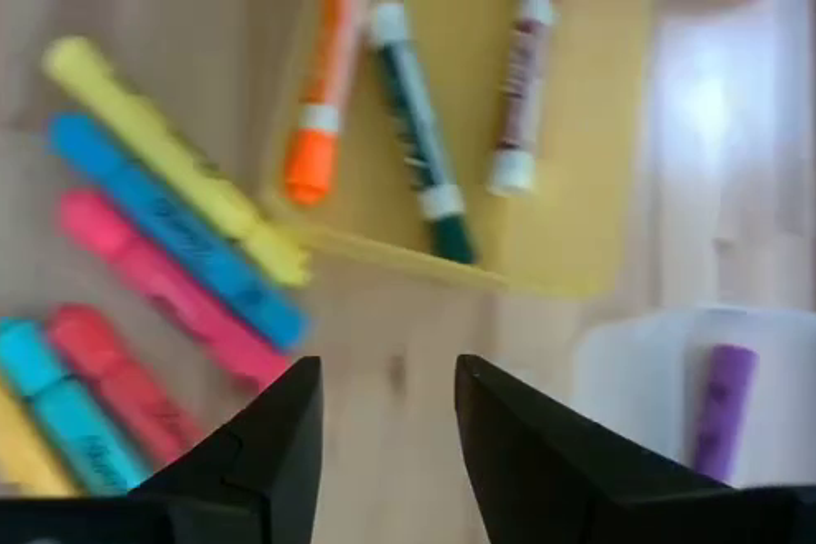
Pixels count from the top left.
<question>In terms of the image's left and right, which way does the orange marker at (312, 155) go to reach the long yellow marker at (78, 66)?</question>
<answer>left</answer>
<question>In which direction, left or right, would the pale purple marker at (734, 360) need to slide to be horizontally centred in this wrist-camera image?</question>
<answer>left</answer>
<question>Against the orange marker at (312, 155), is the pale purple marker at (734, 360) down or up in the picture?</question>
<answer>down</answer>
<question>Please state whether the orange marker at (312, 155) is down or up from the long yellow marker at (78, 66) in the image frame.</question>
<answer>down</answer>
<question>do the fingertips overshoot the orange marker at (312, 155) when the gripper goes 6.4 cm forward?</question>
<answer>No.</answer>
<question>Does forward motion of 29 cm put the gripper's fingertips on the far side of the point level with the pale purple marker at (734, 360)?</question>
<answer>Yes.</answer>
